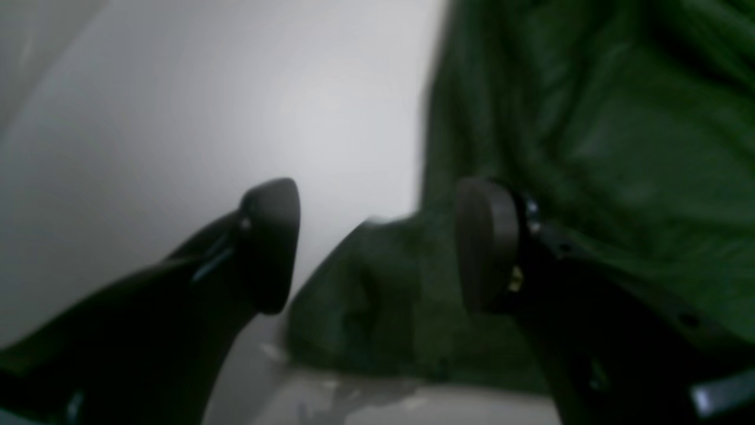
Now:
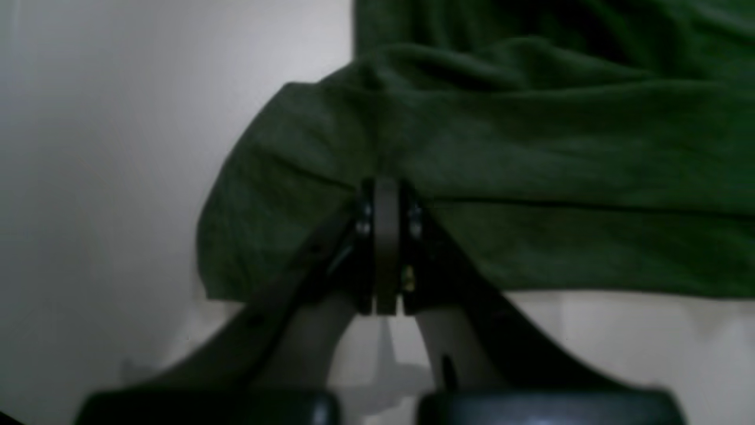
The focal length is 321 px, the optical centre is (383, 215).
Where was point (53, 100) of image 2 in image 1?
[169, 201]
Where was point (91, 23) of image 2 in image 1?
[210, 149]
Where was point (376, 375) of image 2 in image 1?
out of view
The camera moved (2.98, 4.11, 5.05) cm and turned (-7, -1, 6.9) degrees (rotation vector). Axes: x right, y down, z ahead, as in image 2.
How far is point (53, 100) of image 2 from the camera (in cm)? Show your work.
In image 1: (169, 201)
Lens distortion: too large to triangulate
Estimated depth ~ 16.1 cm
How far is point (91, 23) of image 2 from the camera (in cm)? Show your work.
In image 1: (210, 149)
Lens distortion: too large to triangulate
Estimated depth ~ 15.7 cm
